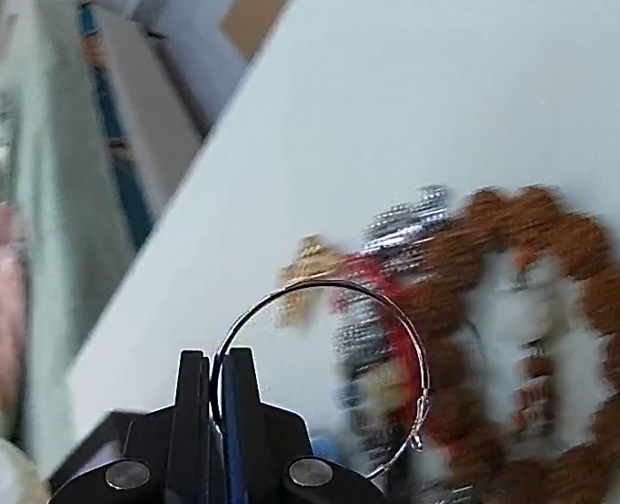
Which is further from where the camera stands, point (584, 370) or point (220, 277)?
point (220, 277)

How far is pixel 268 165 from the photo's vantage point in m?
0.27

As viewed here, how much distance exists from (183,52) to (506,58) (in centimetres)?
140.6

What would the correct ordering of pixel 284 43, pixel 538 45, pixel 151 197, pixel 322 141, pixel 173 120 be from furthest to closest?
pixel 173 120
pixel 151 197
pixel 284 43
pixel 322 141
pixel 538 45

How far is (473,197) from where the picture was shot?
0.17 m

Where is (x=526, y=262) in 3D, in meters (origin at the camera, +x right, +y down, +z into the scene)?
(0.063, 0.004, 0.150)

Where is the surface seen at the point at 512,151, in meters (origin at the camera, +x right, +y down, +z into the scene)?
(0.068, -0.032, 0.170)

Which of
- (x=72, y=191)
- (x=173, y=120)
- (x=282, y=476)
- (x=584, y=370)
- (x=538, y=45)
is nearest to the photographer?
(x=282, y=476)

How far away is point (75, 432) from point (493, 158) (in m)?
0.38

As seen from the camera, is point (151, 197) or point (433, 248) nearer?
point (433, 248)

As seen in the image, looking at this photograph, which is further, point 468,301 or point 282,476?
point 468,301

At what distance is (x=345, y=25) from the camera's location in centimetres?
24.4

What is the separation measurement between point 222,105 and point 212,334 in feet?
3.32

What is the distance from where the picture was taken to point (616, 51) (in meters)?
0.14

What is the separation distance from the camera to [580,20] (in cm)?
15.2

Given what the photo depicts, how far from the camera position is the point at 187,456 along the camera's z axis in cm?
8.6

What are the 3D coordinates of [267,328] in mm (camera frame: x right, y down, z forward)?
(-19, 35, 251)

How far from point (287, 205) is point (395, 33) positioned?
0.307ft

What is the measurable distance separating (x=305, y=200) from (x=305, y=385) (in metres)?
0.08

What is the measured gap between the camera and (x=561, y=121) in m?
0.16

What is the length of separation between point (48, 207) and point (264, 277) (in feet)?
1.61

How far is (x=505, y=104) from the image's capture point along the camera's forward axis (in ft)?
0.57

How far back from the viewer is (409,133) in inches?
8.10
